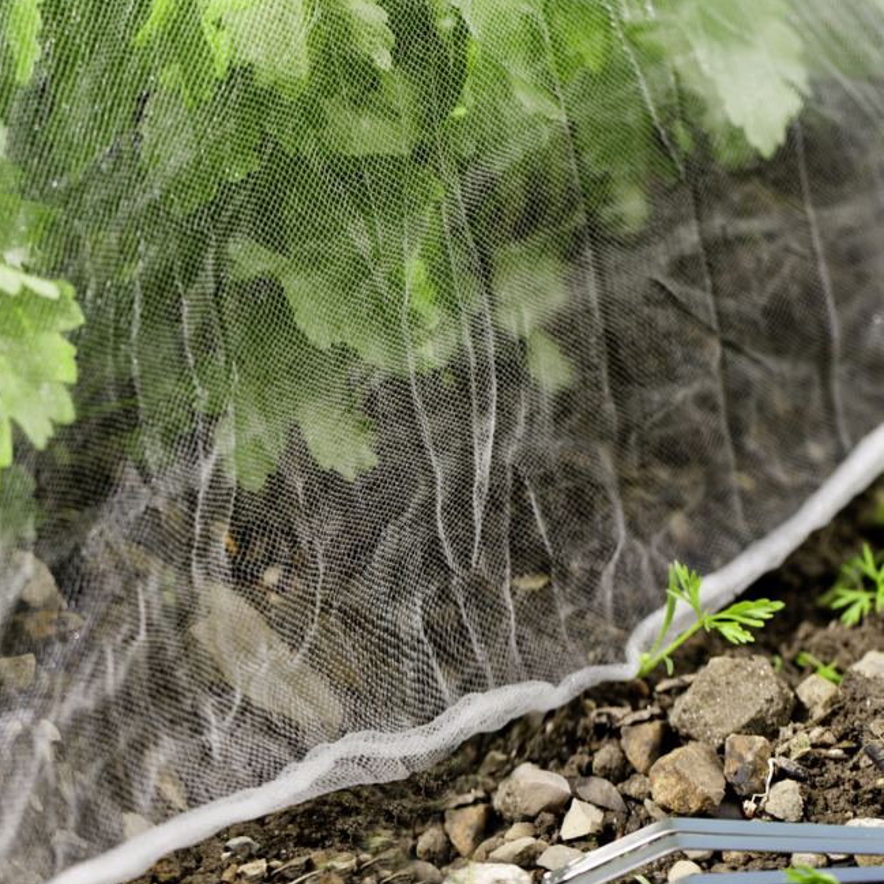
Tell me how far into the scene the serrated green leaf near 367,267 sits, measured from the camera.
(a) 22.8 cm
(b) 44.1 cm
=> (b)
How far off is the small green sprout near 715,621 from the serrated green leaf near 367,267?
(a) 25.4 cm
(b) 15.7 cm
=> (b)
The stone in soil near 733,702 is how far from the point at 792,3?
(a) 23.4 cm
(b) 13.7 cm
=> (a)
How do the point at 200,732 and the point at 792,3 compare, which is closer to the camera?
(a) the point at 200,732
(b) the point at 792,3
=> (a)
How far is the stone in soil near 733,702 from where the picture was taken?
(a) 47.1 cm
(b) 67.6 cm
=> (a)
Estimate the camera's range to the small green sprout near 715,621.
(a) 24.2 cm
(b) 48.3 cm
(c) 34.2 cm
=> (b)
Can you estimate how far the point at 323,275 is from the point at 506,580?
(a) 20.9 cm
(b) 38.8 cm
(c) 11.2 cm
=> (c)
What's the depth of the point at 323,275 in this frame?
(a) 87.8 cm
(b) 61.8 cm
(c) 43.5 cm
(d) 30.6 cm
=> (c)
